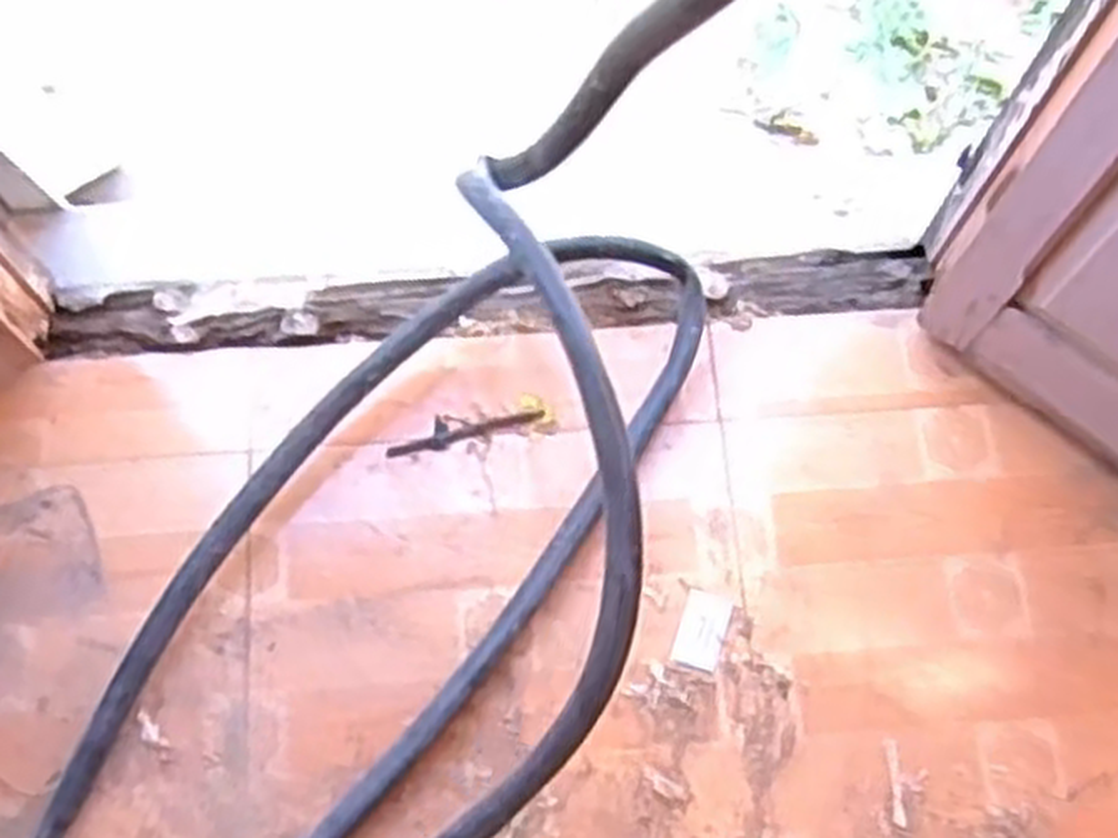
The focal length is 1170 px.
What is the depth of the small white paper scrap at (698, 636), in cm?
138.4
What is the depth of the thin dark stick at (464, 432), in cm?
147.8
